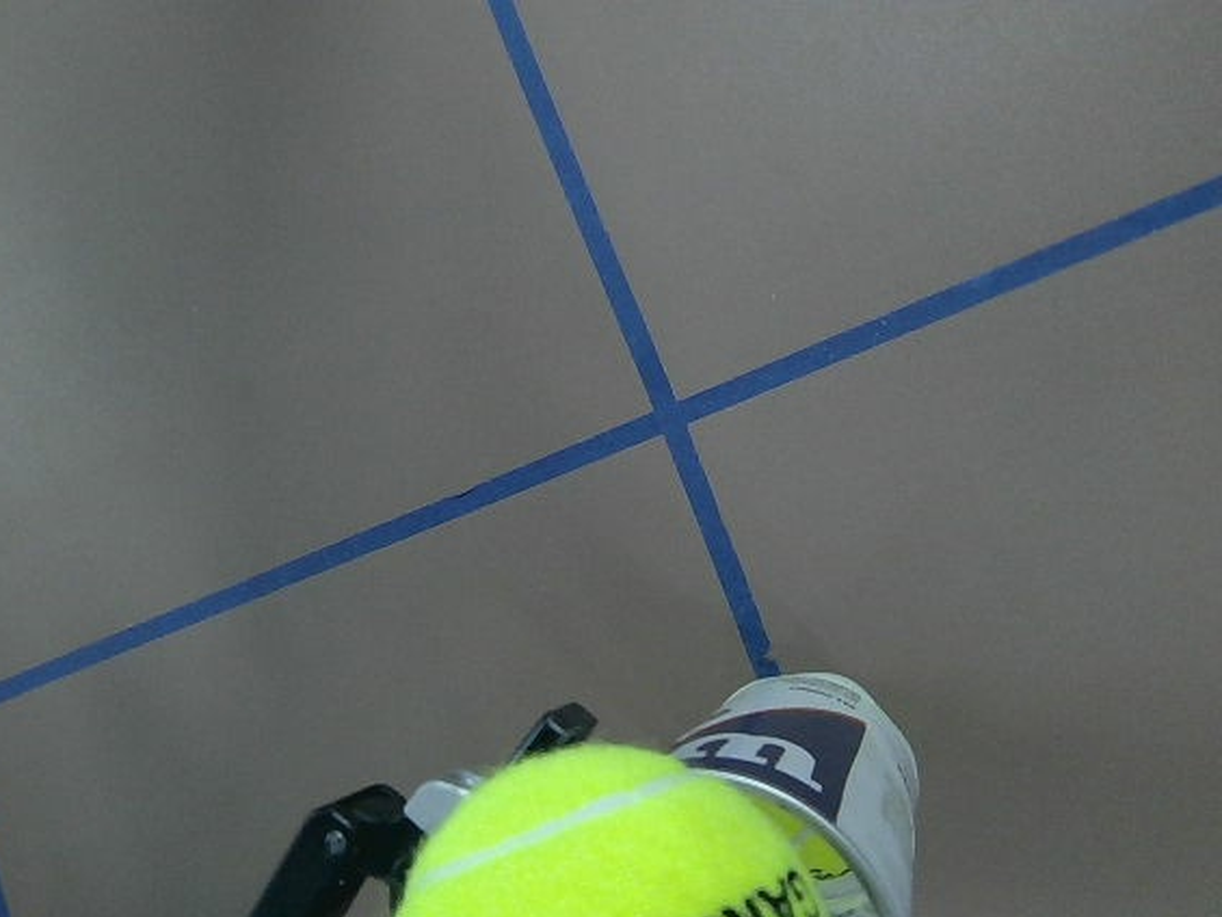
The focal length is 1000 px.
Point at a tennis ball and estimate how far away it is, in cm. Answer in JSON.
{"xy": [604, 892], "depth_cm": 12.4}
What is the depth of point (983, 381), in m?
0.37
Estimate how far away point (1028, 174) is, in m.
0.37
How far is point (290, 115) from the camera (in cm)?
45.5
